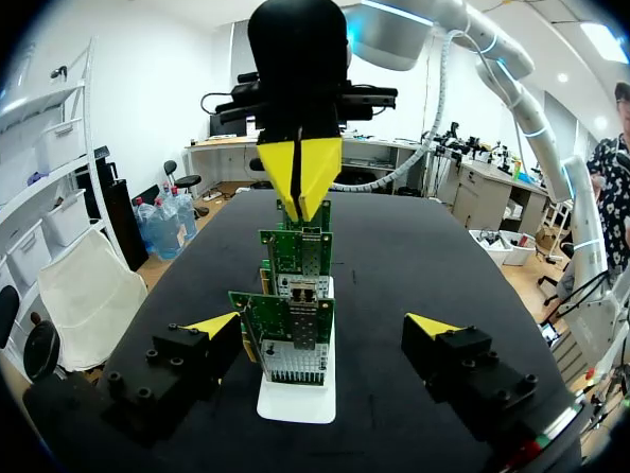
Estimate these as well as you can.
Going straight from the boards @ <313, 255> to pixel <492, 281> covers 387 millimeters.
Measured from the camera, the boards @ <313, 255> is 195 millimeters away.
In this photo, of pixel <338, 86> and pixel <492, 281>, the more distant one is pixel <492, 281>.
